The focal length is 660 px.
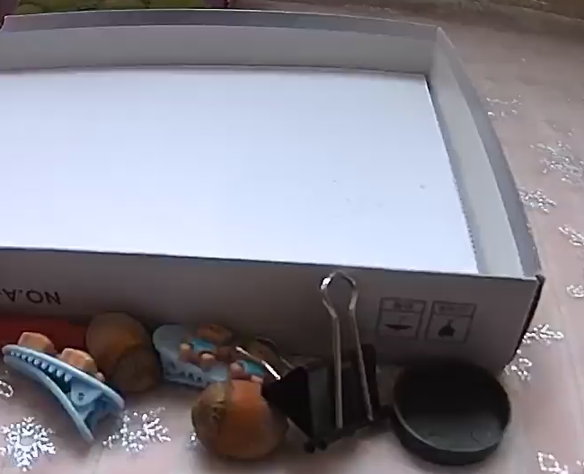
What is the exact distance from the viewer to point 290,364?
0.620ft

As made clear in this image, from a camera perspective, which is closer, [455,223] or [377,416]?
[377,416]

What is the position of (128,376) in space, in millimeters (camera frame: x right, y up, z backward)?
(-44, -37, -176)

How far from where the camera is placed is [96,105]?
331 mm

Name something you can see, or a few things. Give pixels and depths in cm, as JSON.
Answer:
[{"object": "black lid", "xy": [449, 409], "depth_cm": 17.4}, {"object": "big black binder clip", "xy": [324, 389], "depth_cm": 16.6}, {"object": "blue hair clip", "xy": [65, 389], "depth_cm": 16.7}, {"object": "shallow white cardboard box", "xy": [179, 303], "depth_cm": 18.7}]

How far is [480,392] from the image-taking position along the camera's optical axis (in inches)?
7.06

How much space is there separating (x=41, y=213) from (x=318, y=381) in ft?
0.471

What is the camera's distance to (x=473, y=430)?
167mm

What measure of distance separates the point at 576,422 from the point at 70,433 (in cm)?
14.4

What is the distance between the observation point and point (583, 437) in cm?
17.4

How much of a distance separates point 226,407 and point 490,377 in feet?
0.254

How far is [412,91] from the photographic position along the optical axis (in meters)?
0.357

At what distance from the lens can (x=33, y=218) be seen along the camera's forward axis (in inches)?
9.75

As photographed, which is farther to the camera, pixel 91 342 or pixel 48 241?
pixel 48 241

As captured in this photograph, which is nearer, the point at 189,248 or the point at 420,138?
the point at 189,248

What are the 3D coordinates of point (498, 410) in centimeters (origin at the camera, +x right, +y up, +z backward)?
(5.7, -4.6, -17.4)

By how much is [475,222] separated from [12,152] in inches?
8.11

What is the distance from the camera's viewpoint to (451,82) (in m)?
0.325
